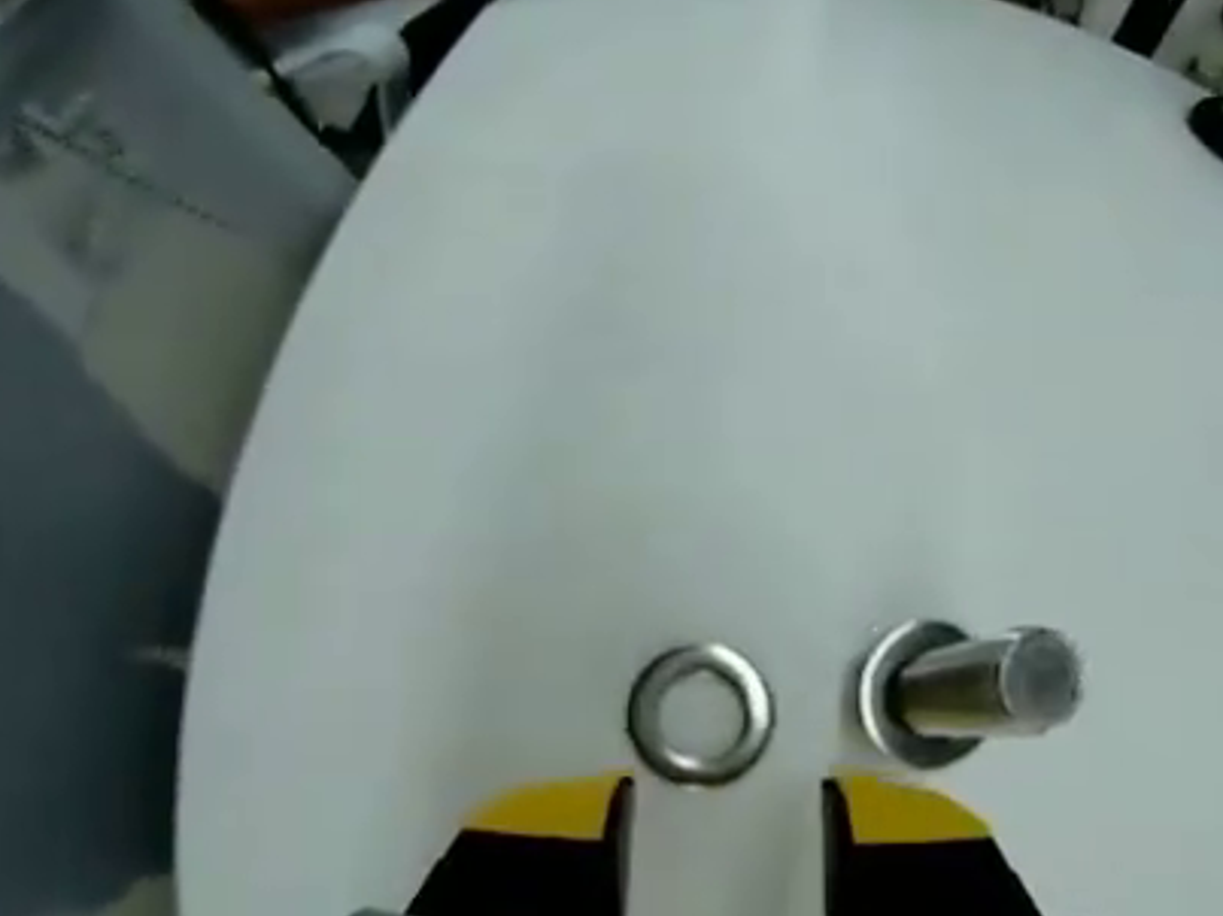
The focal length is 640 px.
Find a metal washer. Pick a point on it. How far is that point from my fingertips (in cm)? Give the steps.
Where the fingertips would meet: pixel (724, 792), depth ≈ 12.5 cm
Metal washer: pixel (705, 659), depth ≈ 15.4 cm
Forward = object depth - fingertip depth = 15.4 - 12.5 = 2.9 cm
Right of the fingertips ≈ -0.4 cm
Down from the fingertips ≈ -2.2 cm
Straight-line distance = √(forward² + right² + down²) = √(2.9² + (-0.4)² + (-2.2)²) = 3.7 cm
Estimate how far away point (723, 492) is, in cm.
17.0
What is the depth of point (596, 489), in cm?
16.9
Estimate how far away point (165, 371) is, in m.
0.163
